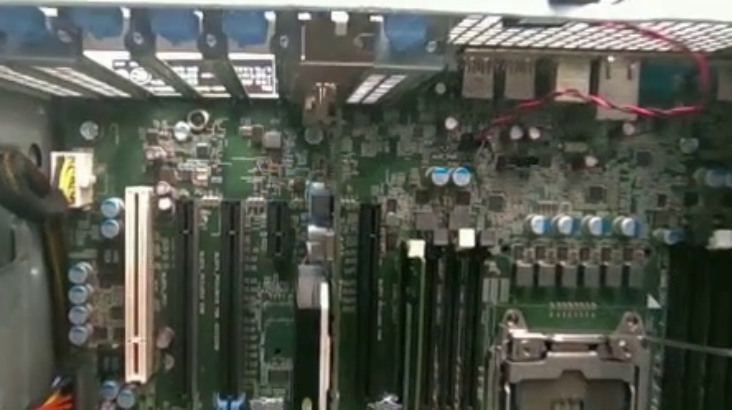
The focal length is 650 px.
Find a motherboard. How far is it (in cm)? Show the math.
Position in the image: (447, 252)
Endpoints: (98, 360), (686, 312)
Size in the image = sqrt((686 - 98)^2 + (360 - 312)^2) = 590 px
Real size: about 27.1 cm
Distance from the camera = focal length * real size / size in the image = 650 * 27.1 / 590 = 29.9 cm
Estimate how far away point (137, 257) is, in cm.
28.2
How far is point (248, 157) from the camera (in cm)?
29.1
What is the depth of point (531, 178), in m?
0.29
